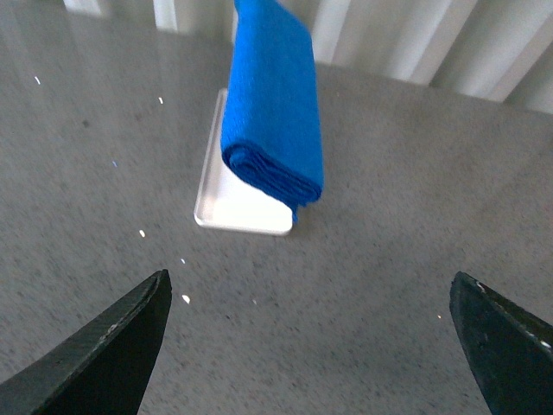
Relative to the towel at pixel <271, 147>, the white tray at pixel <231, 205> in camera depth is farther.
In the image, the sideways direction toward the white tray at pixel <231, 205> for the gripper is left.
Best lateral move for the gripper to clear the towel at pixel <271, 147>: right.
